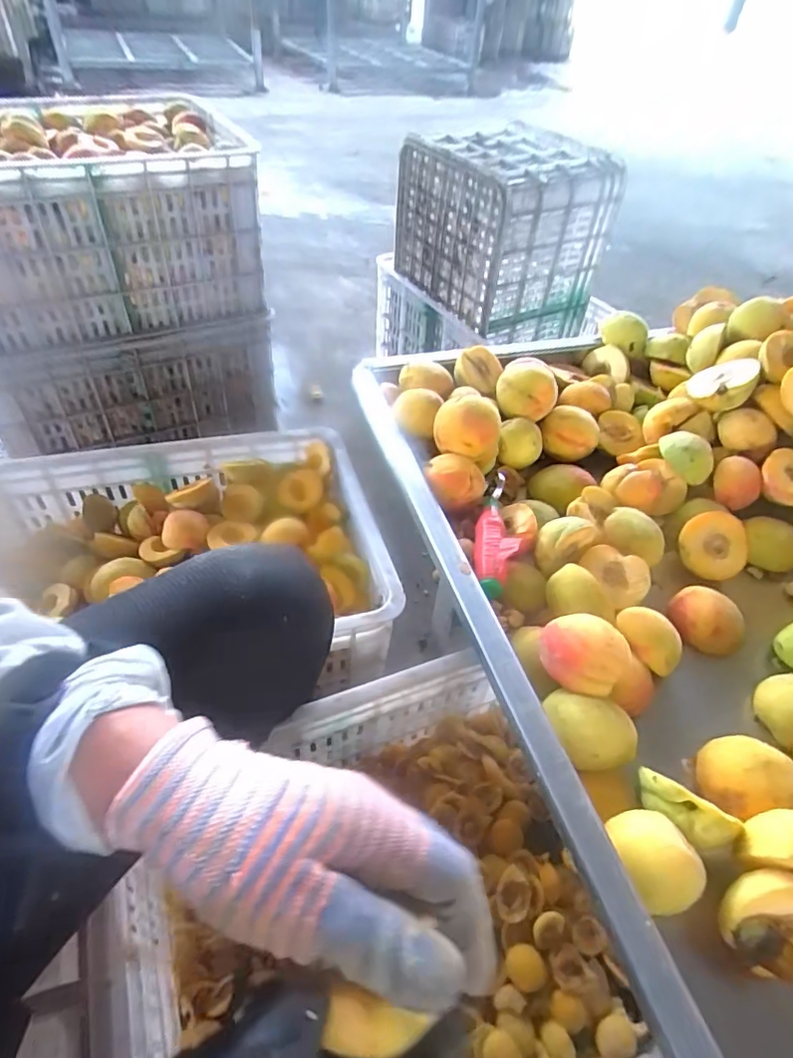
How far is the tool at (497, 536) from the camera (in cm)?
48.5
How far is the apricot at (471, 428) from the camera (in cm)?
53.2
